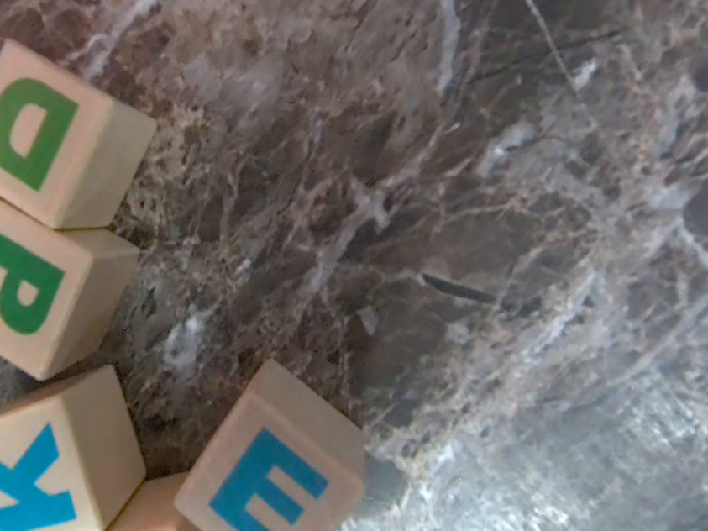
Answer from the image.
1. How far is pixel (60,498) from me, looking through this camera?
4.5 in
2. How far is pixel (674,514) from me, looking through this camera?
5.9 in
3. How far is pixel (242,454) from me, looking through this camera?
4.5 in
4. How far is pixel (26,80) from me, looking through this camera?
4.3 in
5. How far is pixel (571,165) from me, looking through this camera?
5.6 in
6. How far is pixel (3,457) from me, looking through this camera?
4.5 in
